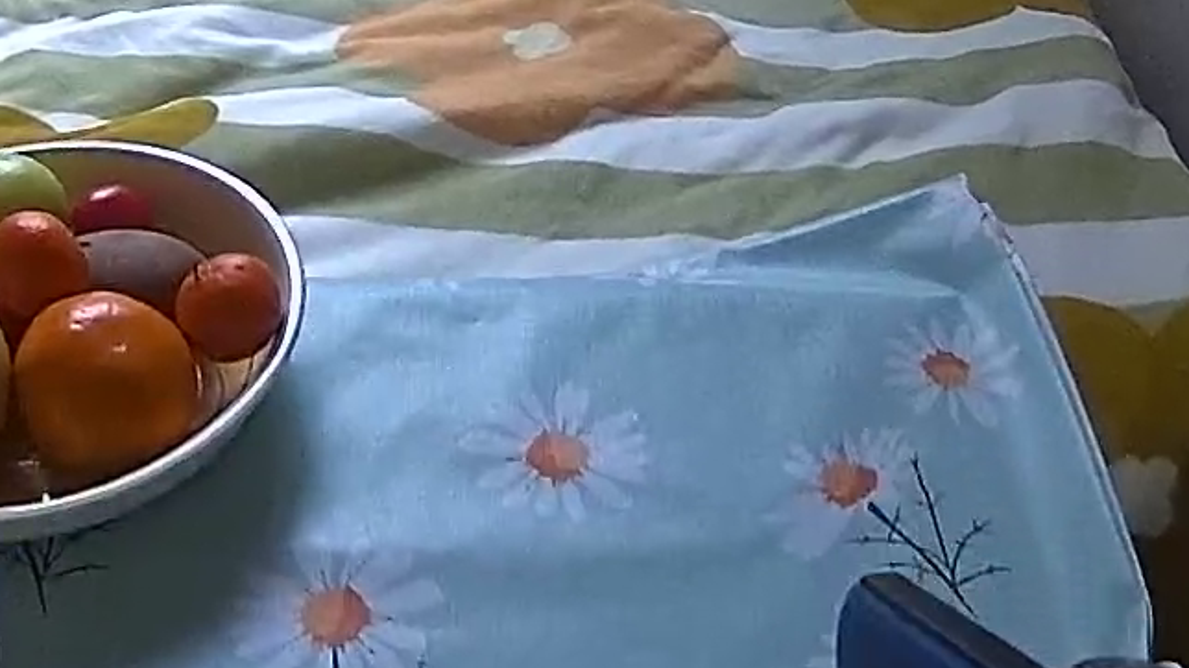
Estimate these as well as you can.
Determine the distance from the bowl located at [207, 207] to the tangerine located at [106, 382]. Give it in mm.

122 mm

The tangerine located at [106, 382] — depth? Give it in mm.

424 mm

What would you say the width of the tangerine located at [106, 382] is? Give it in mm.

59 mm

